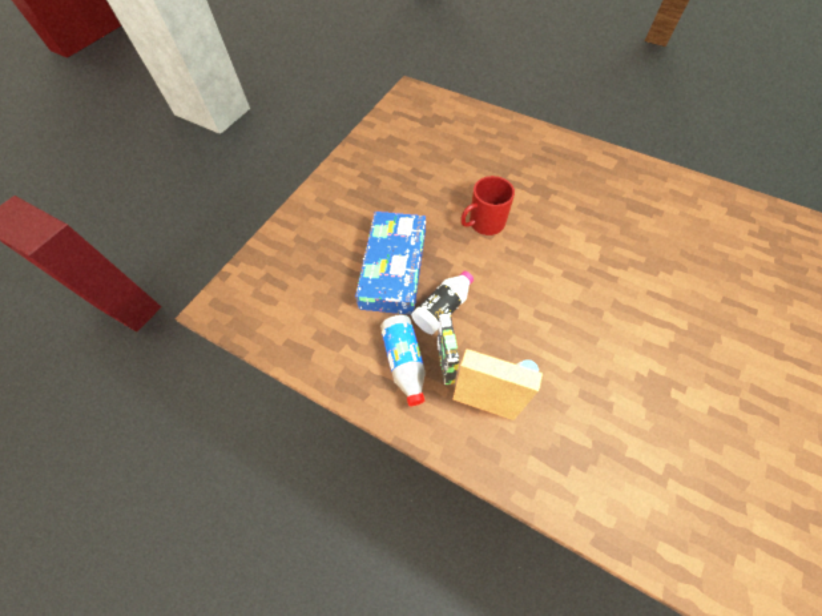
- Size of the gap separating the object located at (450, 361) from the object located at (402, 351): 1.3 inches
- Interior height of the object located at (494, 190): 3.7 inches
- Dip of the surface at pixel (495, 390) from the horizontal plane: 90 degrees
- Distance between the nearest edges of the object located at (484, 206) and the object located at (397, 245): 3.1 inches
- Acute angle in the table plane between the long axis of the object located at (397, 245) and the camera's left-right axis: 83 degrees
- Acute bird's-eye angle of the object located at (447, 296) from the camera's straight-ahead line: 44 degrees
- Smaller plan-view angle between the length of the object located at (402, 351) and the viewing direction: 12 degrees
